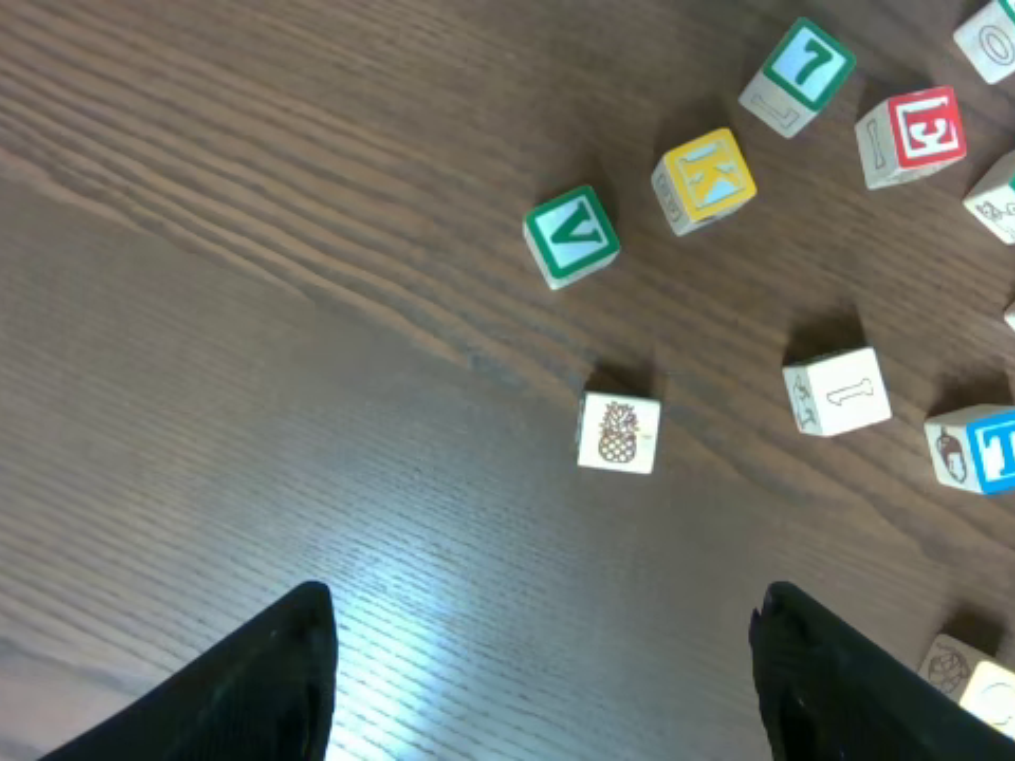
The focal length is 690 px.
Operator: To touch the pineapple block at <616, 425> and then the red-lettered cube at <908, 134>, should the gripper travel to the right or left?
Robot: right
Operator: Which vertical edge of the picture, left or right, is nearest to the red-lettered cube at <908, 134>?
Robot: right
